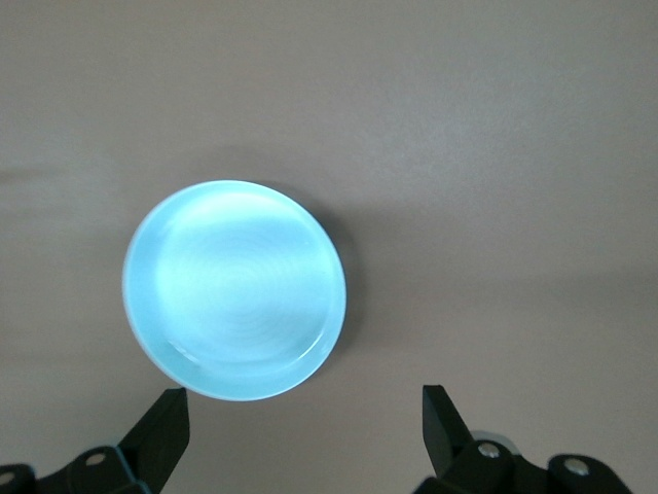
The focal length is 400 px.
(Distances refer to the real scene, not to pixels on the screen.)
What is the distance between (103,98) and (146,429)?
1.021 ft

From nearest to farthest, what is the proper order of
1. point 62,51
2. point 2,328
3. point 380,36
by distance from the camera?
point 380,36 → point 62,51 → point 2,328

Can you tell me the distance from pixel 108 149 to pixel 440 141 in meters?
0.279

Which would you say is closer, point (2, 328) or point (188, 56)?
point (188, 56)

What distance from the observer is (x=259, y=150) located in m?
0.328

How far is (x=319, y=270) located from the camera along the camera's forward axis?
1.113ft

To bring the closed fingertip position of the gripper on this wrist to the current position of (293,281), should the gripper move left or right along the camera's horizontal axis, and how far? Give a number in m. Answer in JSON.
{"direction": "left", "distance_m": 0.022}

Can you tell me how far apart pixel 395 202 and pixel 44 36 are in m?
0.321

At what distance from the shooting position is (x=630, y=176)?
1.005ft

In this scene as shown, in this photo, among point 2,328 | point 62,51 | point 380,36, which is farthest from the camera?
point 2,328

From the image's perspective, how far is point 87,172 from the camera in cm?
34.4

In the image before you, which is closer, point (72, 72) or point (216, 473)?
point (72, 72)

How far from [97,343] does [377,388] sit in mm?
265

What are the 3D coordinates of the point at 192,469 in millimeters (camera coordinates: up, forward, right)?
(-216, 384, -135)

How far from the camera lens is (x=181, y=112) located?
32.8cm

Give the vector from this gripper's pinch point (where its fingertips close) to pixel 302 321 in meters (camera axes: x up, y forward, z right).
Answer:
(-0.004, 0.185, -0.014)

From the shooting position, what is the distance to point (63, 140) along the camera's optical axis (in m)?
0.341

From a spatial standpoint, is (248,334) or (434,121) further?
(248,334)

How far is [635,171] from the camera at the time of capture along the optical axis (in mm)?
305

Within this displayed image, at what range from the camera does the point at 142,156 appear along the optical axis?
0.337m

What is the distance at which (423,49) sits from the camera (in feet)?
0.998

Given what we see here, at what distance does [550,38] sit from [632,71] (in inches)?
2.58

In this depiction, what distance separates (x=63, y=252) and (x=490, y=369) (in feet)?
1.296

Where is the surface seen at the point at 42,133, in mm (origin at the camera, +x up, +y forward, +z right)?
(100, 341, -250)

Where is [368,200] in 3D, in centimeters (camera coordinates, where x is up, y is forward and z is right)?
(4.0, 32.7, 3.0)

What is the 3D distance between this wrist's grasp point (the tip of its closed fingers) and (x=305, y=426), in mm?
228

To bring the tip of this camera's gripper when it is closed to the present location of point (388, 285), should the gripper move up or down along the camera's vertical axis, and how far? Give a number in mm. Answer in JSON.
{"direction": "up", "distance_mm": 28}
